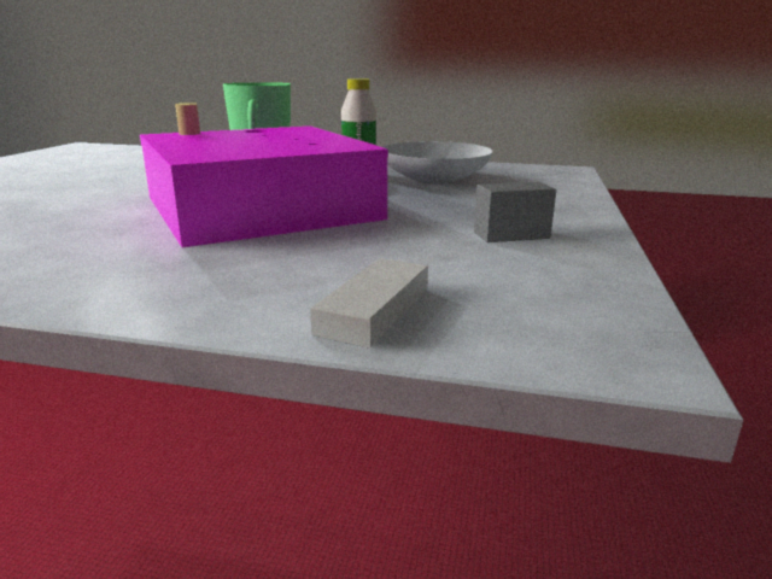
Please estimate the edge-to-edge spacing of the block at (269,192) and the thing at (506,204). About 3.8 inches
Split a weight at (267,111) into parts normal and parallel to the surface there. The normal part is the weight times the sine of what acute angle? About 4 degrees
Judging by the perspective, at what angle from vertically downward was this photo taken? About 67 degrees
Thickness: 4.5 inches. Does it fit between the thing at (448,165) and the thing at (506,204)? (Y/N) Y
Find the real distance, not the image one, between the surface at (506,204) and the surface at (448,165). About 8.4 inches
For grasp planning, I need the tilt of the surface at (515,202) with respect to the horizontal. About 90 degrees
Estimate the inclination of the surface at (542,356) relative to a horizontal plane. About 0 degrees
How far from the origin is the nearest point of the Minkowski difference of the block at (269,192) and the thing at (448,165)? About 3.2 inches
